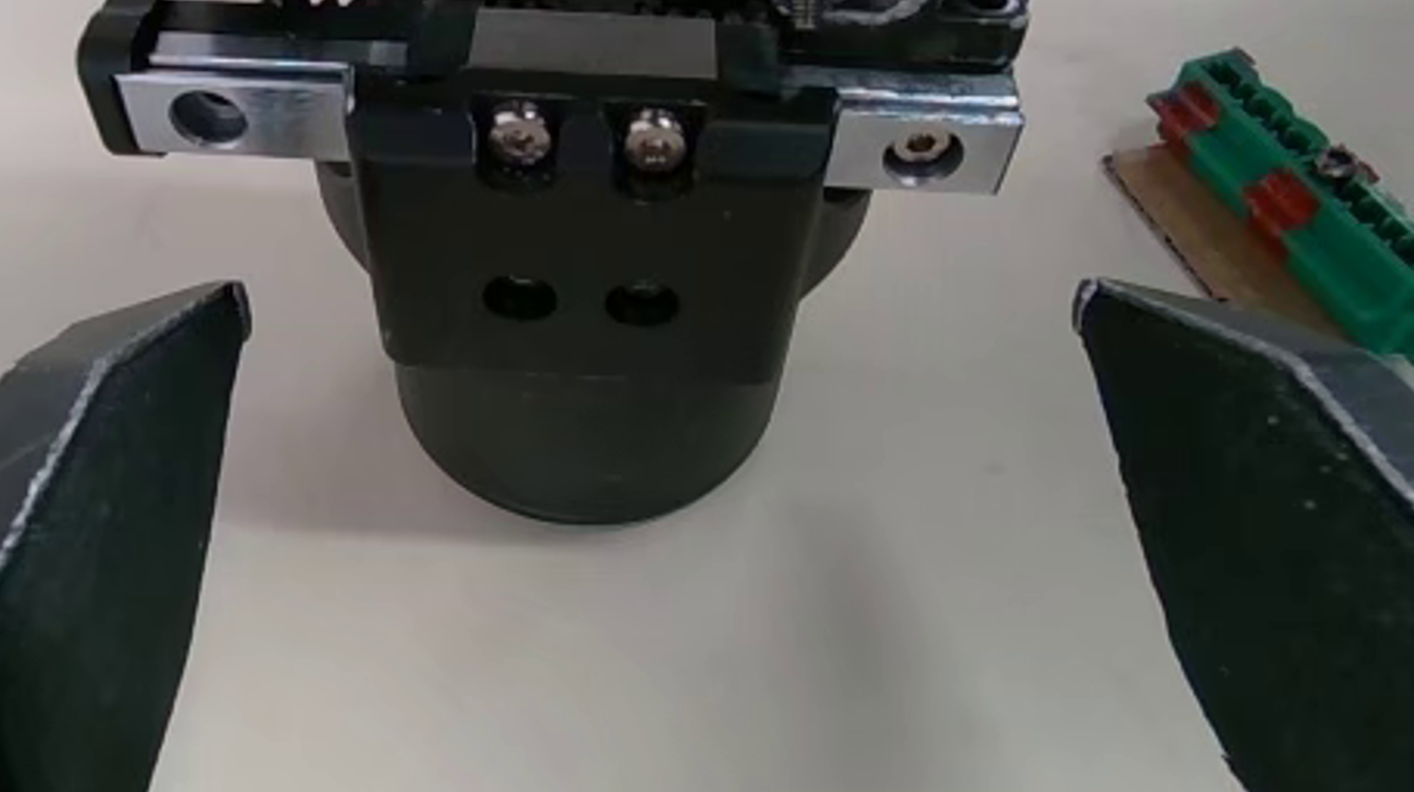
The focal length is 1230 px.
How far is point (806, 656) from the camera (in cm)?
12.8
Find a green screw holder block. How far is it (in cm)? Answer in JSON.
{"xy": [1384, 277], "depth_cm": 14.7}
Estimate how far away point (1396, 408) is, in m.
0.070
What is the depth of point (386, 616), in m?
0.130
